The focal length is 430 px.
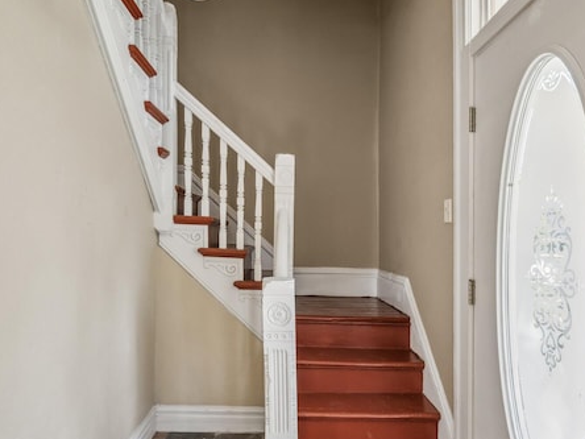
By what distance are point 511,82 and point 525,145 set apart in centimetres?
24

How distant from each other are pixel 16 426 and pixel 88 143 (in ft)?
3.41

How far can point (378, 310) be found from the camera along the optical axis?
2923mm

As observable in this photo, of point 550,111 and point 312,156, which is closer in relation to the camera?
point 550,111

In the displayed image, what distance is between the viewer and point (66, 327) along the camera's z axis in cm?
155

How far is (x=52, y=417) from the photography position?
1.44 meters

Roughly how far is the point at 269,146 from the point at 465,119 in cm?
215

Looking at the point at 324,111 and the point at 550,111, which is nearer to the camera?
the point at 550,111

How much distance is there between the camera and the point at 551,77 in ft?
4.26

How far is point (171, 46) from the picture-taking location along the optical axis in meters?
2.79

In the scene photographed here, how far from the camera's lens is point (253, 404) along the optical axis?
8.61 ft

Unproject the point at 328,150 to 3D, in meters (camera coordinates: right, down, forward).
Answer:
(0.32, -0.60, 3.75)

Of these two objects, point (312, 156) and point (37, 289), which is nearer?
point (37, 289)

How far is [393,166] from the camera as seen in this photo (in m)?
3.20

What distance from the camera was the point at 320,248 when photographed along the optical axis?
3.74m

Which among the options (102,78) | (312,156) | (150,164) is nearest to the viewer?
(102,78)

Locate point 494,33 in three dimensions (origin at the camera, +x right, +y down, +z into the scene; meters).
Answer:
(0.76, -0.70, 1.60)

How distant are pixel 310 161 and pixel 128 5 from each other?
6.50 ft

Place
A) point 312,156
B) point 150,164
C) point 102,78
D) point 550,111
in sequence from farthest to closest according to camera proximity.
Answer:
point 312,156, point 150,164, point 102,78, point 550,111

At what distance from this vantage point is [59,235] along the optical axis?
1.52 metres

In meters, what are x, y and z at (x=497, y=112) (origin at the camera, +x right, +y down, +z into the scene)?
(0.78, -0.40, 1.60)

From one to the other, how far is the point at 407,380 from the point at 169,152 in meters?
1.94

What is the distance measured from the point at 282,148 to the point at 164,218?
147 cm
